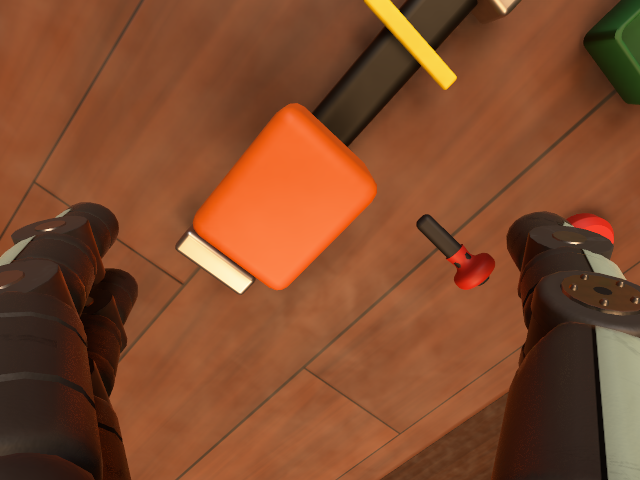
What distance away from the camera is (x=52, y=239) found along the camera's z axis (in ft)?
0.352

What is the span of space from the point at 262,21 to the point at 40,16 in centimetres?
13.6

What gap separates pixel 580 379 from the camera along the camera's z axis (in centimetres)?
6.4

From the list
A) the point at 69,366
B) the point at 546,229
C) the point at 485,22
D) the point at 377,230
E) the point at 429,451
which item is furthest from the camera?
the point at 429,451

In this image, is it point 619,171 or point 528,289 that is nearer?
point 528,289

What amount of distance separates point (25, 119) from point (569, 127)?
0.372 meters

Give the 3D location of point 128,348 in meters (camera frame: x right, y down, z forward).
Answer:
(-0.171, 0.097, 0.323)

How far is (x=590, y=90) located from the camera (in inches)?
9.43

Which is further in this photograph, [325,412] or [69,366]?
[325,412]

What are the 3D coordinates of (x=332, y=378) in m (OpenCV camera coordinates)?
(0.012, 0.129, 0.337)

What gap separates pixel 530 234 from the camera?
126 millimetres

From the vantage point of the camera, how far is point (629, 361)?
0.067 meters

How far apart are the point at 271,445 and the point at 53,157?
326 millimetres

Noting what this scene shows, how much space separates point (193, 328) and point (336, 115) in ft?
0.707

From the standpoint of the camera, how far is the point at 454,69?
0.769 feet

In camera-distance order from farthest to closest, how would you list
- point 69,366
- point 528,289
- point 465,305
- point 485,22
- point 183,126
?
point 465,305
point 183,126
point 485,22
point 528,289
point 69,366

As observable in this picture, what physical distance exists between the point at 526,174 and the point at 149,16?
273mm

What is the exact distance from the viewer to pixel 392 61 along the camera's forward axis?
0.213m

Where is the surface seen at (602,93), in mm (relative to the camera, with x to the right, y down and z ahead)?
(188, -97, 240)

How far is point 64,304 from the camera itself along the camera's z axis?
0.082 meters

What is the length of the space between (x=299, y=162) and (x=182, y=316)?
211 mm

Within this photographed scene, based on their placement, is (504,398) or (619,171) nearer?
(619,171)

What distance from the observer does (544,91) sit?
240 millimetres
